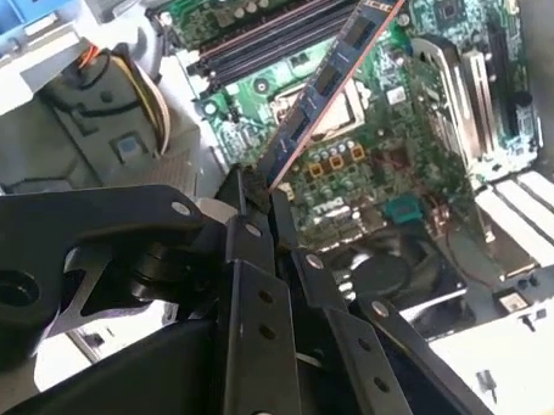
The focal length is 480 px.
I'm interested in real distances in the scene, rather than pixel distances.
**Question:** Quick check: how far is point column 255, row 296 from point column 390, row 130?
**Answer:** 34.1 cm

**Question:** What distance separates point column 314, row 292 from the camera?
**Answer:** 10.9 cm

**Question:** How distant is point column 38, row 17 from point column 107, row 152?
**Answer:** 20.6 cm

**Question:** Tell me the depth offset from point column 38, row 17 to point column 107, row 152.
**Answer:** 19.9 cm

